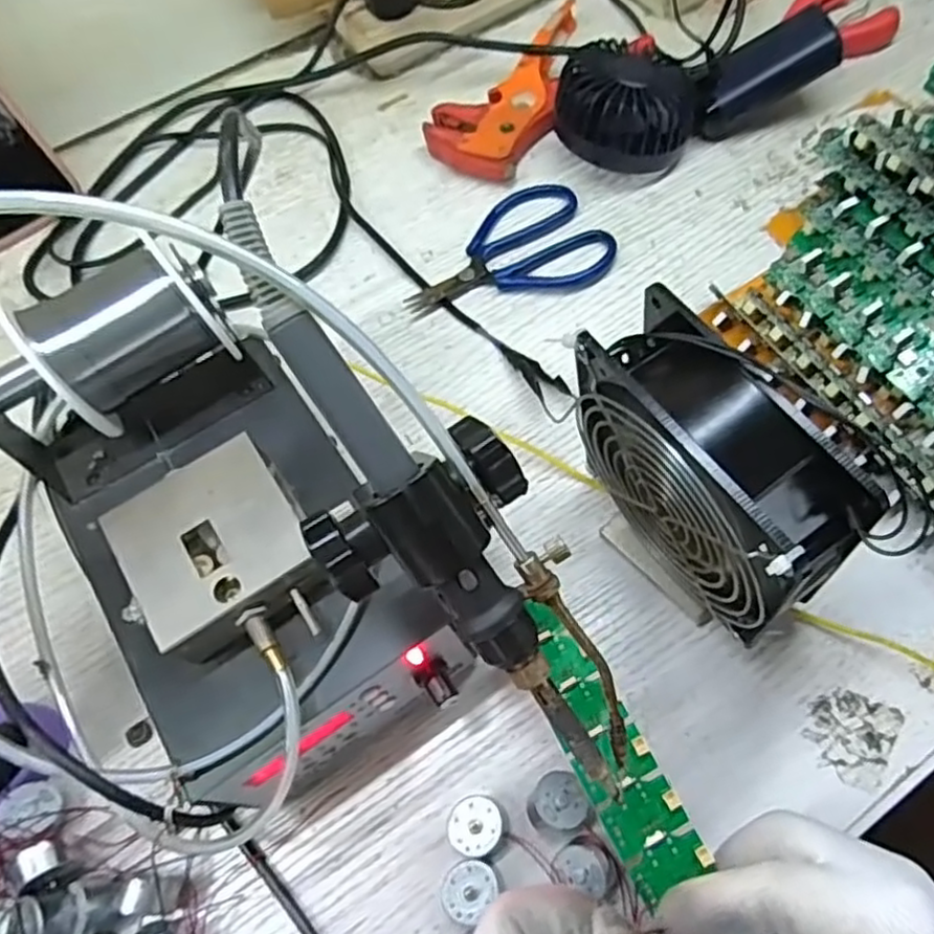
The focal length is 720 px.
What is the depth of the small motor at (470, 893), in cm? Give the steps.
Opposite edges: (470, 858), (470, 928)
Actual span ≈ 2.8 cm
Span in the image = 928 - 858 = 70 px
Depth = focal length · actual span / span in the image = 720 · 2.8 / 70 = 28.8 cm
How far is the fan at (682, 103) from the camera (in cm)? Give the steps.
Opposite edges: (555, 109), (843, 60)
Actual span ≈ 19.0 cm
Span in the image = √((843 - 555)² + (109 - 60)²) = 292 px
Depth = focal length · actual span / span in the image = 720 · 19.0 / 292 = 46.8 cm
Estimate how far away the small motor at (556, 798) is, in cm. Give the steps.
Opposite edges: (527, 808), (593, 808)
Actual span ≈ 2.8 cm
Span in the image = 593 - 527 = 66 px
Depth = focal length · actual span / span in the image = 720 · 2.8 / 66 = 30.5 cm
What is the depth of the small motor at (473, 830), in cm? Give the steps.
Opposite edges: (476, 794), (476, 859)
Actual span ≈ 2.7 cm
Span in the image = 859 - 794 = 65 px
Depth = focal length · actual span / span in the image = 720 · 2.7 / 65 = 29.9 cm
